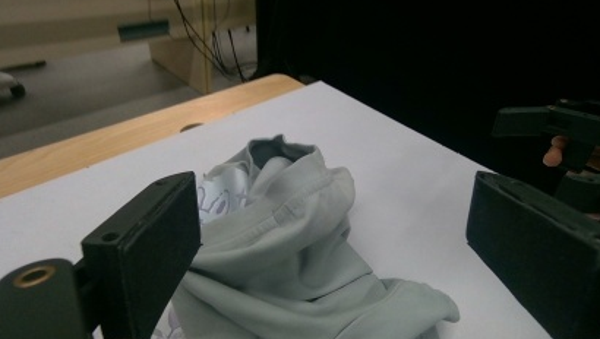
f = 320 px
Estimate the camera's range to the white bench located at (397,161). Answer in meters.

about 0.431 m

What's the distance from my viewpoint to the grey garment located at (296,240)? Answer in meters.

about 0.208 m

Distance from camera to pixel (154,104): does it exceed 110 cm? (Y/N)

Y

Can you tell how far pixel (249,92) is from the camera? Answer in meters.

about 0.574 m

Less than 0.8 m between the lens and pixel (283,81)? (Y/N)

Y

